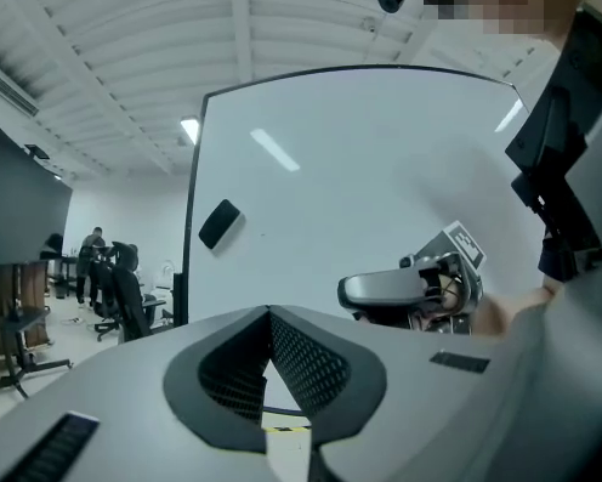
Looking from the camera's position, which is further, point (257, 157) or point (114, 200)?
point (114, 200)

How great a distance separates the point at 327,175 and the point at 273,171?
12.0 cm

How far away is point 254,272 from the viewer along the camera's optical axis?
1.249 feet

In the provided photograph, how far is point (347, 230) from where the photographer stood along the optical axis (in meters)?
0.37

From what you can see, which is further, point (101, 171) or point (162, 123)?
point (101, 171)

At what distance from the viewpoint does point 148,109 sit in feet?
4.71

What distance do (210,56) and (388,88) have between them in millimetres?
1748

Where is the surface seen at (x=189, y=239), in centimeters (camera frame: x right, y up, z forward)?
(-27.0, -0.4, 39.9)

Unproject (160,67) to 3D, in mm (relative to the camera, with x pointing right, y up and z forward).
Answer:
(-1307, 1656, 947)

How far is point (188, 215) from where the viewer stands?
0.40 metres

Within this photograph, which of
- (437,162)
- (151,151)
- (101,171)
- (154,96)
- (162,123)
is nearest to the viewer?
(437,162)

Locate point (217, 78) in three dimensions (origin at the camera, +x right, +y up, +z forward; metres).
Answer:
(-0.800, 1.649, 1.287)

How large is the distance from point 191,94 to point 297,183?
2179 millimetres

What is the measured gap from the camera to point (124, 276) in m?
0.72

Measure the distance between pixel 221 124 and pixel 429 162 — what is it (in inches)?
21.42

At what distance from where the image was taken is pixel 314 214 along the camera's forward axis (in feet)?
1.24

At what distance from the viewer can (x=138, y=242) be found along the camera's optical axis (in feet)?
8.89

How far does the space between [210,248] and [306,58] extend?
1944mm

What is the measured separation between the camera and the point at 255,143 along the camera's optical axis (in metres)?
0.40

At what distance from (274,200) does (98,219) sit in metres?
4.67

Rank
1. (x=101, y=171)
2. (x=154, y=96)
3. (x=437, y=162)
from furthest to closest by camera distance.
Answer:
(x=101, y=171) > (x=154, y=96) > (x=437, y=162)

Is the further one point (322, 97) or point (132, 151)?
point (132, 151)

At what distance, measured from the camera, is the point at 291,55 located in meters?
1.18
